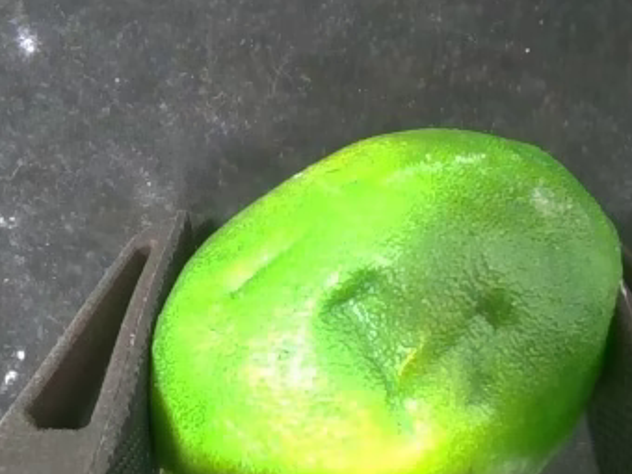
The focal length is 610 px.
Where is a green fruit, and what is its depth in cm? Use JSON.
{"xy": [383, 331], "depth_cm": 7.8}
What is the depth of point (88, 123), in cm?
11.7
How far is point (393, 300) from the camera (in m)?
0.078
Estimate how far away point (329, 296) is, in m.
0.078
